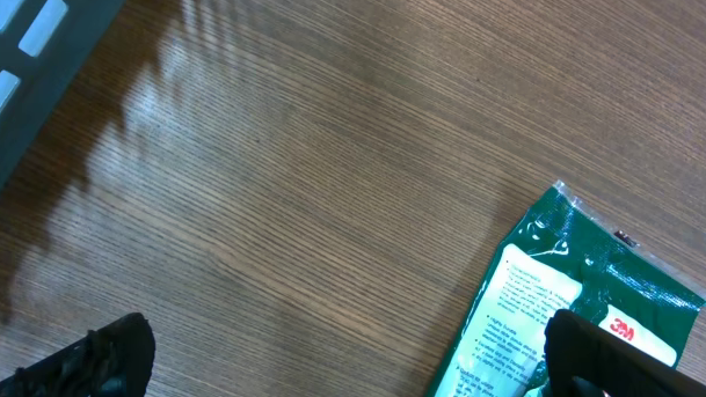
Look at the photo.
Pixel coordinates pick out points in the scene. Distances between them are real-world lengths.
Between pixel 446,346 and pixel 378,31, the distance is 19.3 centimeters.
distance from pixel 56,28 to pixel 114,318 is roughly 14.1 centimeters
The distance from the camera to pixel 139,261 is 19.9 centimeters.
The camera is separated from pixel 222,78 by 21.2 centimeters.
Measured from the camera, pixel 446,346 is 22.1 centimeters away.
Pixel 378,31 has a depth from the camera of 22.8 centimeters.
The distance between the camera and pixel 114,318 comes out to 19.5 centimeters.
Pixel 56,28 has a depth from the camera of 16.1 centimeters.
